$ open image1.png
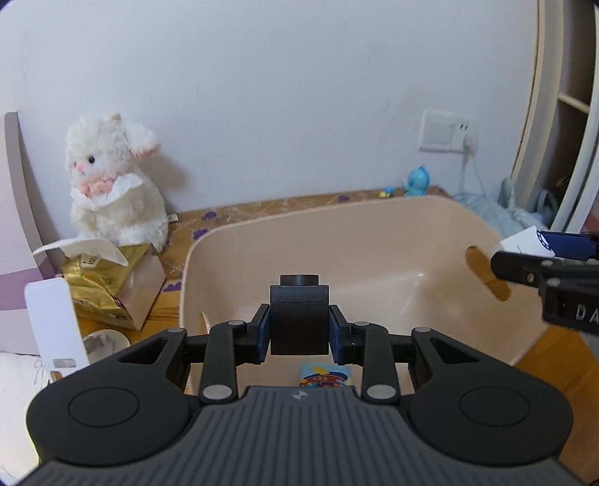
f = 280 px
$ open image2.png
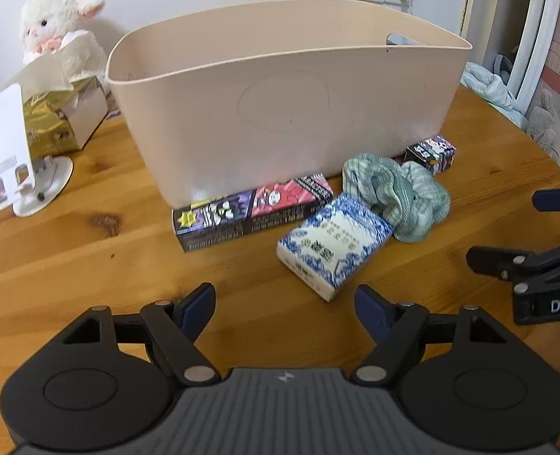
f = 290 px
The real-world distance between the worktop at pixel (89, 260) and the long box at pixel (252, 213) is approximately 140 mm.
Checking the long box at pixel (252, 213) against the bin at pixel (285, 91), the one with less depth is the bin.
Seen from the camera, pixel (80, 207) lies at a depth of 236 mm.
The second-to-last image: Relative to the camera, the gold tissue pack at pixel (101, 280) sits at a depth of 256 mm.
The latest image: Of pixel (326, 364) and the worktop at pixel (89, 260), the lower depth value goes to pixel (326, 364).
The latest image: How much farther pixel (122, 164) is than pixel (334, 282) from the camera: 108 mm.
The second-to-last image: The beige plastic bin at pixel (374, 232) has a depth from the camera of 311 mm.
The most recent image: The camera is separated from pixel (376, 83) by 171 mm.
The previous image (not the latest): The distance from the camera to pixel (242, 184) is 495 mm.
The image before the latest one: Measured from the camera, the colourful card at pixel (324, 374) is 234 mm away.
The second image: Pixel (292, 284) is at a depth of 188 mm.
